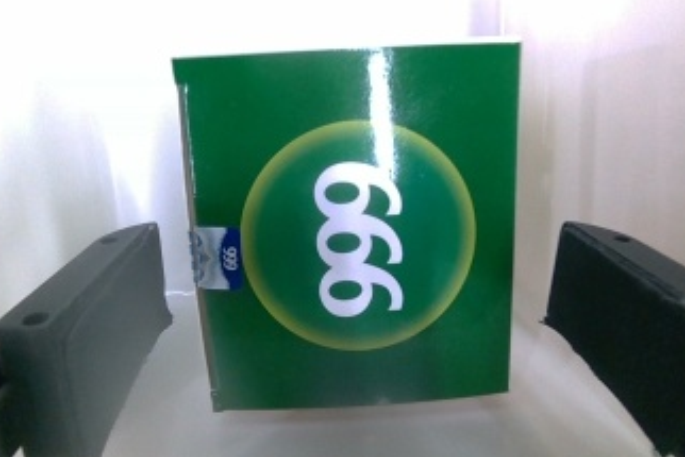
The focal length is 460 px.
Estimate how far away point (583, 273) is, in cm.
8.5
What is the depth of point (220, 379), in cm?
10.9
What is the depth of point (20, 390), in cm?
6.2
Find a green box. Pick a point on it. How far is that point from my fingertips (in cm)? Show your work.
Where the fingertips would meet: at (352, 243), depth ≈ 11.2 cm
Green box: at (352, 143), depth ≈ 9.7 cm
Ahead = object depth - fingertip depth = 9.7 - 11.2 = -1.5 cm
Right of the fingertips ≈ -0.1 cm
Down from the fingertips ≈ -2.2 cm
Total distance = sqrt(ahead^2 + right^2 + down^2) = sqrt((-1.5)^2 + (-0.1)^2 + (-2.2)^2) = 2.7 cm
